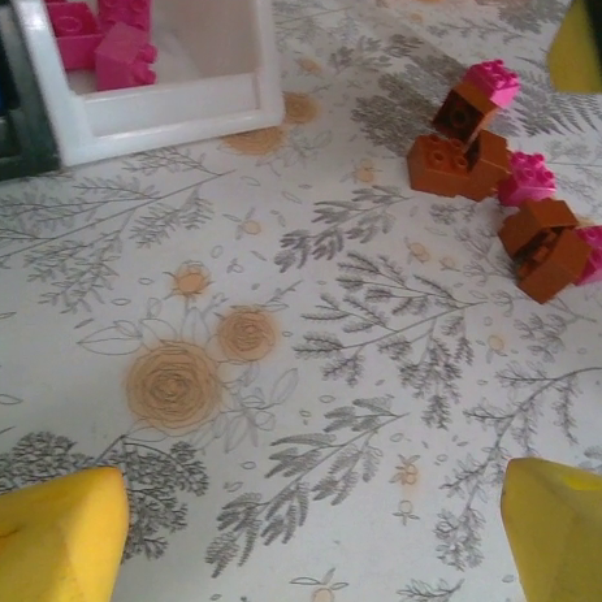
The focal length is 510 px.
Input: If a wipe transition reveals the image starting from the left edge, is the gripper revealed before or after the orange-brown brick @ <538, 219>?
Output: before
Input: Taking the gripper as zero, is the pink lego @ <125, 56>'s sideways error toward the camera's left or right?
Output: left
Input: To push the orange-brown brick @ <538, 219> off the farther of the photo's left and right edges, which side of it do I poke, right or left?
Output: right
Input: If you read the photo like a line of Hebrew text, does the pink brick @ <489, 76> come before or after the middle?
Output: before
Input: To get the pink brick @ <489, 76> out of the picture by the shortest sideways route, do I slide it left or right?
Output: right
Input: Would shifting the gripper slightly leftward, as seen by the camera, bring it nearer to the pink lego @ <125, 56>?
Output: yes
